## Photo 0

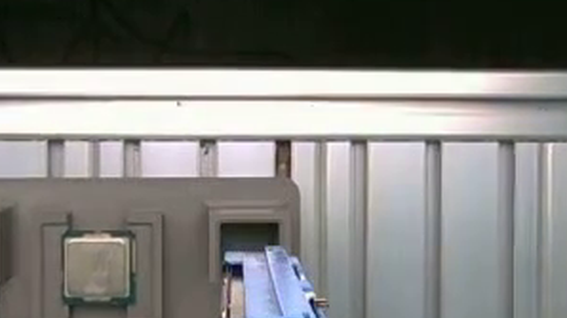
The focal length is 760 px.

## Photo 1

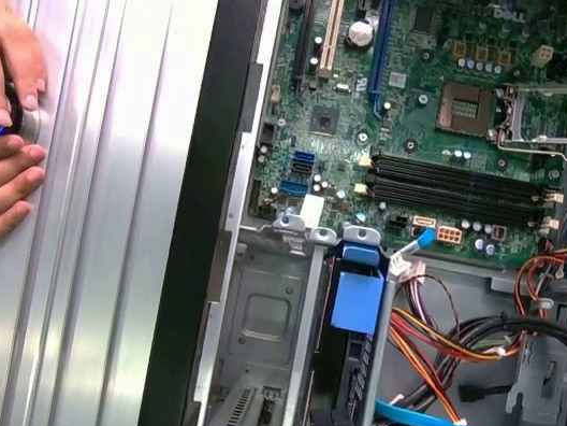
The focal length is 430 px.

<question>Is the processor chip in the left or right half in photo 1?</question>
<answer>right</answer>
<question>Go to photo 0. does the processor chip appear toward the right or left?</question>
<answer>left</answer>
